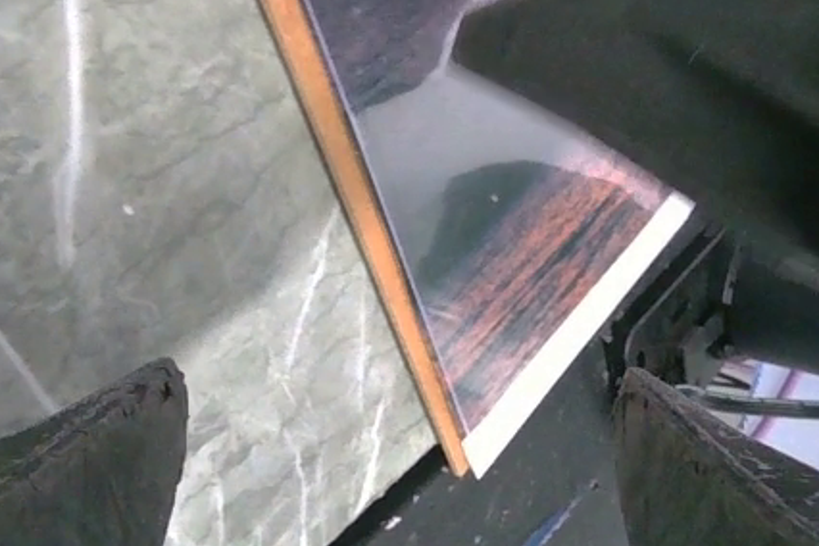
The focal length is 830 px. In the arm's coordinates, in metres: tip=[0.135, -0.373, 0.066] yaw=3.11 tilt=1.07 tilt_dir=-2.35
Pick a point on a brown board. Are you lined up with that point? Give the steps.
Brown board: at (335, 152)
Where the gripper would land if it went straight down: (217, 331)
Error right in the picture ~ 0.031 m
Error up in the picture ~ 0.038 m
Picture right, in the arm's axes = (cos(yaw), sin(yaw)) = (cos(3.11), sin(3.11)) = (-1.000, 0.032)
Picture up, in the arm's axes = (-sin(yaw), cos(yaw)) = (-0.032, -1.000)
Move = error right * picture right + error up * picture up = 0.031 * (-1.000, 0.032) + 0.038 * (-0.032, -1.000) = (-0.032, -0.037) m
New position = tip + move = (0.135, -0.373) + (-0.032, -0.037) = (0.103, -0.410) m
Distance to move = sqrt((-0.032)**2 + (-0.037)**2) = 0.049 m
Lined up (within 0.02 m)? 0.049 >= 0.02, so no
